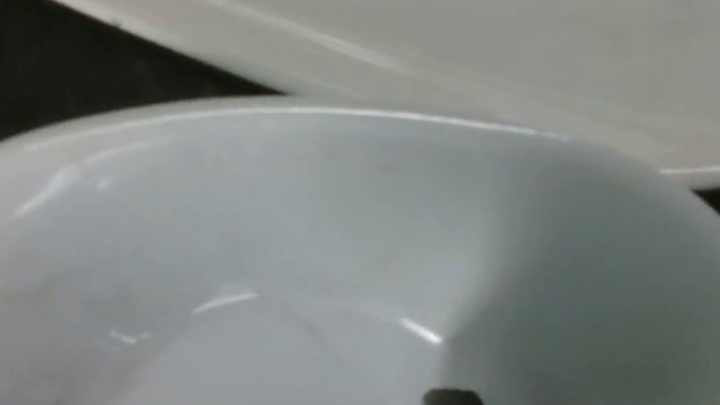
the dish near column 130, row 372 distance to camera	12 centimeters.
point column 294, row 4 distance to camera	11 centimeters.
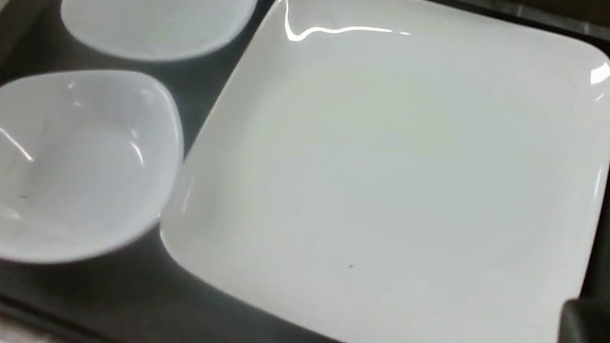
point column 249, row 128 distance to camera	45 centimeters.
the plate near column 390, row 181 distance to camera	43 centimeters.
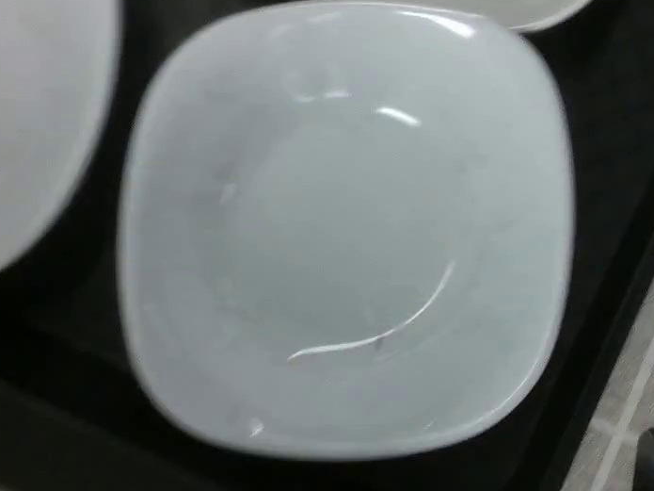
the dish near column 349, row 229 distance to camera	26 centimeters.
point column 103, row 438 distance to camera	24 centimeters.
